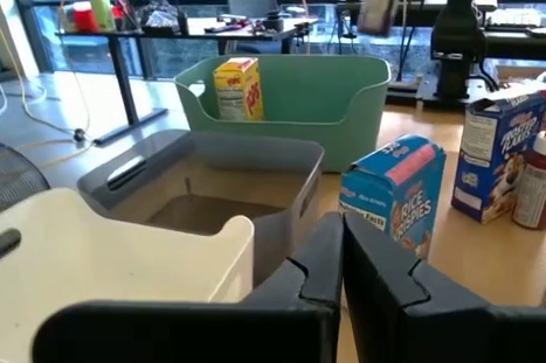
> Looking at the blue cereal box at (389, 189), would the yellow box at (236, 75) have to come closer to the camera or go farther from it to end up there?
closer
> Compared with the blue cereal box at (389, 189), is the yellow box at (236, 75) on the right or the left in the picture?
left
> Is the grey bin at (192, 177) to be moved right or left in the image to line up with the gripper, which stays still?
right
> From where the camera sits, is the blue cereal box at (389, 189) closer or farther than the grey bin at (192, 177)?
closer
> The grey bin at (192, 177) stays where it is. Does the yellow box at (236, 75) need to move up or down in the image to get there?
down
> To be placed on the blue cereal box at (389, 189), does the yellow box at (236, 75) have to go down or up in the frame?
down
